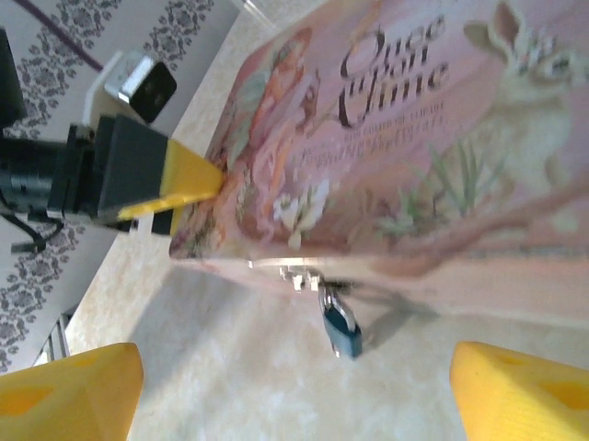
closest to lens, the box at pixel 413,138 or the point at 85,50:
The box at pixel 413,138.
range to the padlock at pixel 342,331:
7.0in.
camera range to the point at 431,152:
4.8in.
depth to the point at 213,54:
29.4in.
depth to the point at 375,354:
7.8in.
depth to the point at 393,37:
6.5in.
